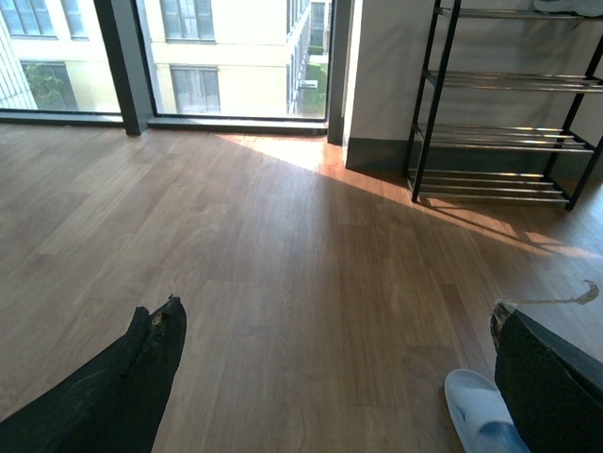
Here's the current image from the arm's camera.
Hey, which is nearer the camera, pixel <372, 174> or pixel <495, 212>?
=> Pixel <495, 212>
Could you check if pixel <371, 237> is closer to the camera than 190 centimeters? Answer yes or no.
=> Yes
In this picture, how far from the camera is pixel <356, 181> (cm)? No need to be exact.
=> 130 centimeters
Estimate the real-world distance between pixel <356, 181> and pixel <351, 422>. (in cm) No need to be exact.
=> 86 centimeters
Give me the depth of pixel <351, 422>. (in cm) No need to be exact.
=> 59 centimeters
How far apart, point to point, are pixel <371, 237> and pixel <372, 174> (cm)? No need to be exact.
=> 42 centimeters
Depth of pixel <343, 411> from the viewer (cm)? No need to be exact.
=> 61 centimeters
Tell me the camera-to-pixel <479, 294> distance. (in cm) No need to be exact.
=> 82 centimeters
